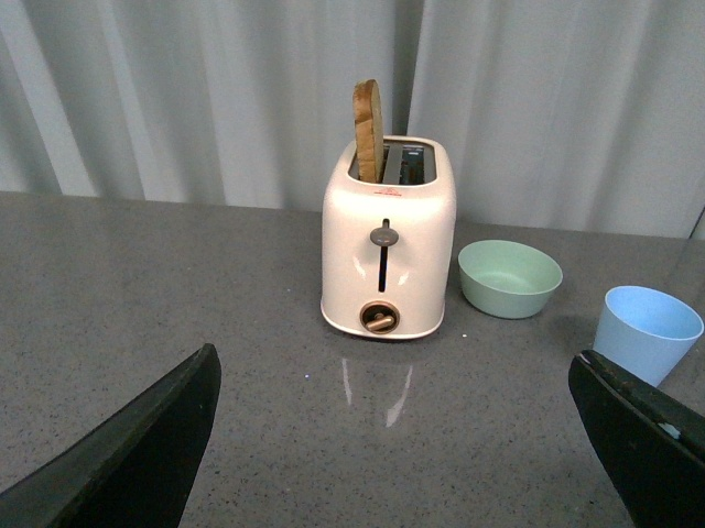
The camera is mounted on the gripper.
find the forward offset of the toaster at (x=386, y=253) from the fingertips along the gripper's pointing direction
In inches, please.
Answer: The toaster at (x=386, y=253) is 10.4 in ahead.
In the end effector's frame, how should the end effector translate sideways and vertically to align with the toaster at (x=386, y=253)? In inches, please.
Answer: Move 0.8 in to the right and 4.4 in down.
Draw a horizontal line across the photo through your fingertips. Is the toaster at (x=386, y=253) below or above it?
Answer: In the photo, the toaster at (x=386, y=253) is above the fingertips.
